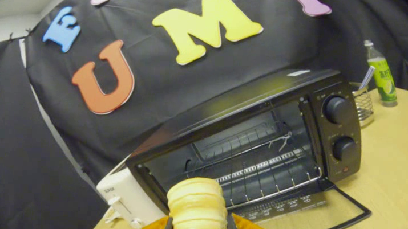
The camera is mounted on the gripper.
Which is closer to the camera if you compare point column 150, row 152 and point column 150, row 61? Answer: point column 150, row 152
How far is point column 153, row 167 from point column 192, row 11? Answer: approximately 689mm
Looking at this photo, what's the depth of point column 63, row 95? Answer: approximately 719mm
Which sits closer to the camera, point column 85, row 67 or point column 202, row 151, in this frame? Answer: point column 202, row 151
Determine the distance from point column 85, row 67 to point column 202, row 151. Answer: approximately 697mm
